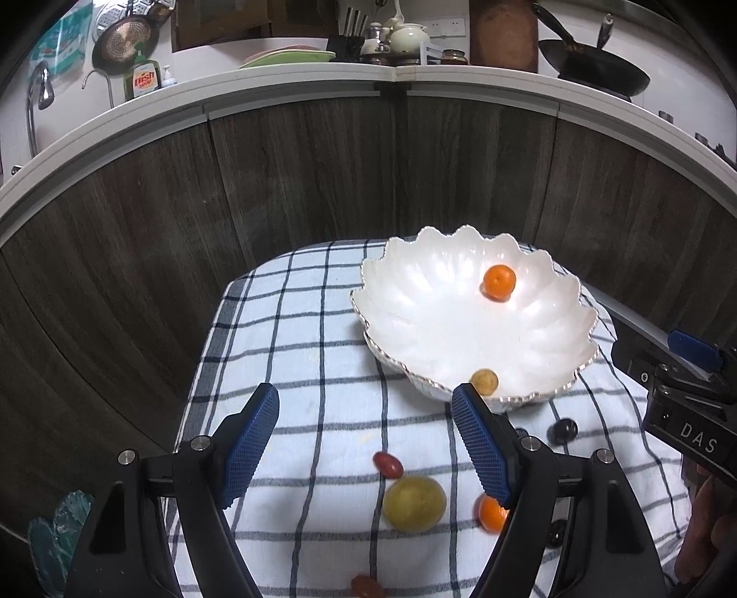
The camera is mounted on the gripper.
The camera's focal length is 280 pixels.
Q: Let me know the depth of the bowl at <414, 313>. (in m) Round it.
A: 0.35 m.
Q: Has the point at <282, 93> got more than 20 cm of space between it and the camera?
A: Yes.
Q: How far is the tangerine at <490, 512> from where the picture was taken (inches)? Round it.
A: 6 in.
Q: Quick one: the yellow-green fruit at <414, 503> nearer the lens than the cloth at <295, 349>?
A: Yes.
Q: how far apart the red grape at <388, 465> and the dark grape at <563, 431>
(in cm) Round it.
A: 17 cm.
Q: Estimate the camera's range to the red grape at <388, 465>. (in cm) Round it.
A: 21 cm.
